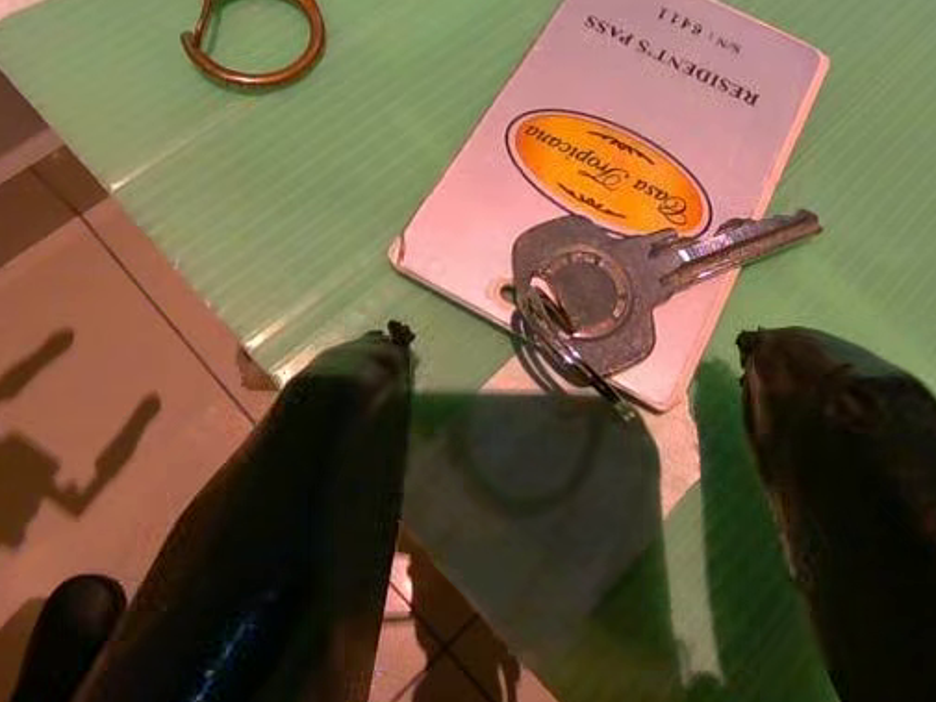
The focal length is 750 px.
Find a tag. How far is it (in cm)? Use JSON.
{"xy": [653, 110], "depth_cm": 13.7}
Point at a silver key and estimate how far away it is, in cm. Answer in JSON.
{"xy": [603, 284], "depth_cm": 12.0}
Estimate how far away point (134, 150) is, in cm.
12.8
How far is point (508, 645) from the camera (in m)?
0.103
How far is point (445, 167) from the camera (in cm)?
13.1
